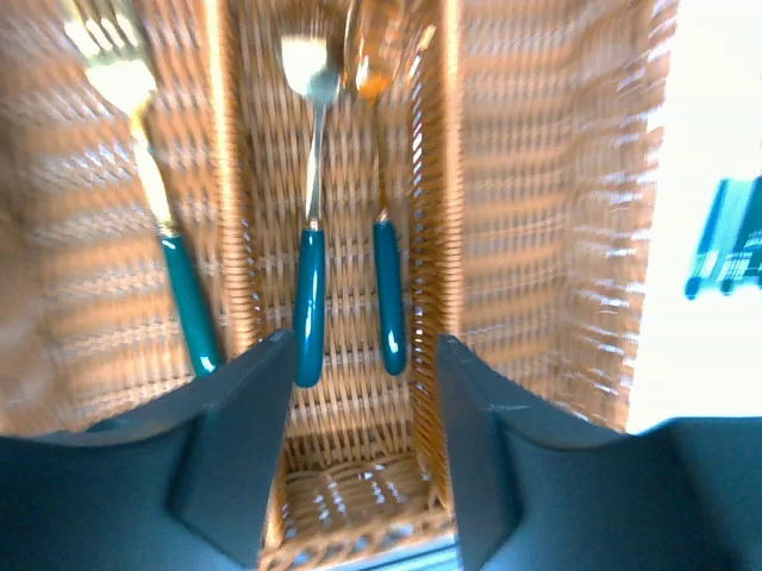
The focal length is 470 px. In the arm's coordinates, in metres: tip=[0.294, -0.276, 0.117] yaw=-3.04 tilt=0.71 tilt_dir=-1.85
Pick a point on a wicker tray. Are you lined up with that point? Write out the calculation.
Wicker tray: pixel (542, 179)
Where the gripper would land, going straight down: (317, 285)
Offset right in the picture ≈ 0.126 m
Offset up in the picture ≈ 0.051 m
Picture right, in the arm's axes = (cos(yaw), sin(yaw)) = (cos(-3.04), sin(-3.04)) = (-0.995, -0.101)
Picture up, in the arm's axes = (-sin(yaw), cos(yaw)) = (0.101, -0.995)
Move = offset right * picture right + offset up * picture up = 0.126 * (-0.995, -0.101) + 0.051 * (0.101, -0.995) = (-0.120, -0.063) m
Target = tip + move = (0.294, -0.276) + (-0.120, -0.063) = (0.174, -0.339) m
Length of the move = sqrt((-0.120)^2 + (-0.063)^2) = 0.136 m
Lined up (within 0.02 m)? 0.136 >= 0.02, so no
